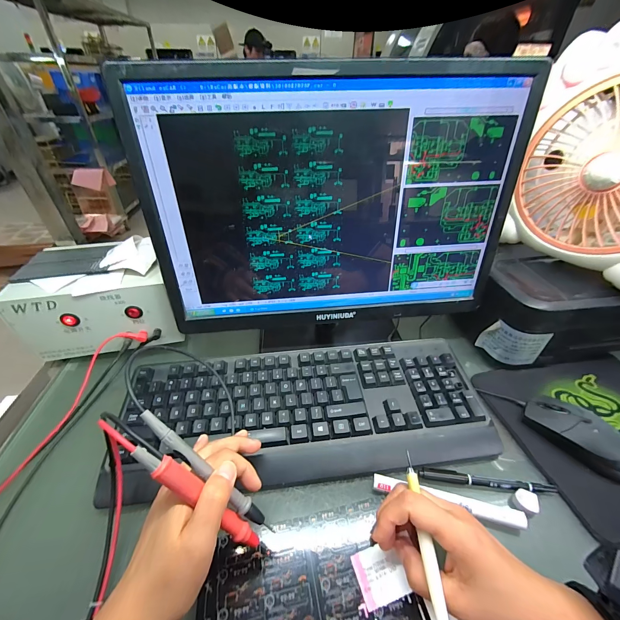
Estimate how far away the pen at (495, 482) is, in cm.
31.6
